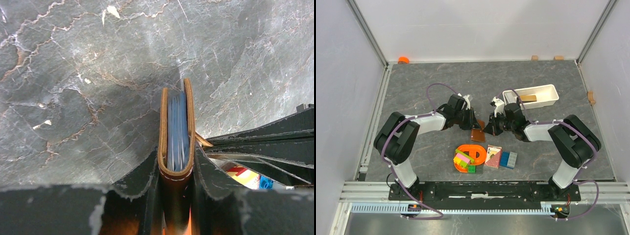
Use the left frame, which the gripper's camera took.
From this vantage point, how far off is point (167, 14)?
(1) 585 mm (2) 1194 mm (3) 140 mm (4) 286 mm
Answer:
3
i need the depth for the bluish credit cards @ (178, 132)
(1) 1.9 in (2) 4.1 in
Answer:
2
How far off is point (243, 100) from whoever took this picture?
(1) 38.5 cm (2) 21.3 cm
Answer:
2
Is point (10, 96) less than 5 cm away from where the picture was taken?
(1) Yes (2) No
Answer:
2
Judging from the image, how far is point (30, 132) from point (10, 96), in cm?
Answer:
2.1 cm
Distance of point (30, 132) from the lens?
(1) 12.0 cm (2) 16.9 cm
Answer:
1
